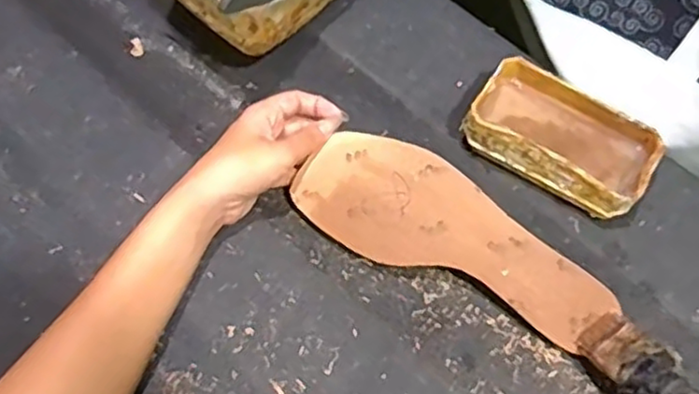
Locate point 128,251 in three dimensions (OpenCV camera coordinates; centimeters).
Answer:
(-13.4, 3.3, 42.1)

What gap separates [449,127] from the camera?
51.8 centimetres

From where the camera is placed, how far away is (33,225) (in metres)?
0.484

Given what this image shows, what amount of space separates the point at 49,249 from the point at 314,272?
18.3cm

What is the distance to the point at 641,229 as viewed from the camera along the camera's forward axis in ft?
1.587

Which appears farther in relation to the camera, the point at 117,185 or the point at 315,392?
the point at 117,185

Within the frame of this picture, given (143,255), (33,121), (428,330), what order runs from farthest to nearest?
(33,121)
(428,330)
(143,255)

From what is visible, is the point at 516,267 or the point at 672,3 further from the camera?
the point at 672,3

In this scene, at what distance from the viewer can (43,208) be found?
1.603ft

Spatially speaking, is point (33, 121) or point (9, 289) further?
point (33, 121)

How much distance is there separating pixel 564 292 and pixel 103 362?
298 mm

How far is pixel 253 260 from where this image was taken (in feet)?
1.554

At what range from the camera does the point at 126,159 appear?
0.500 meters

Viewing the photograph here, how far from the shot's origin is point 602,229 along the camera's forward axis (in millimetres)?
485

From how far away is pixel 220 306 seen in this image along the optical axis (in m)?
0.460

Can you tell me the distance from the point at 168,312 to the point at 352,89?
8.75 inches

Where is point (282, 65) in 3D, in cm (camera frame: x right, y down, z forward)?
(-5.4, -10.7, 56.1)

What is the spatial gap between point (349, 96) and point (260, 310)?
18.4 cm

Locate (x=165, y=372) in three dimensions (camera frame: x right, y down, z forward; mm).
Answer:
(-118, 112, 444)

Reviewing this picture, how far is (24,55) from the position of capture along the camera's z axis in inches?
21.02

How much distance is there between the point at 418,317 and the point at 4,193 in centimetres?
30.5

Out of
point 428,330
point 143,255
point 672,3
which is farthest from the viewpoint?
point 672,3

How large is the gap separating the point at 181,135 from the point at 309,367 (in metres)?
0.201
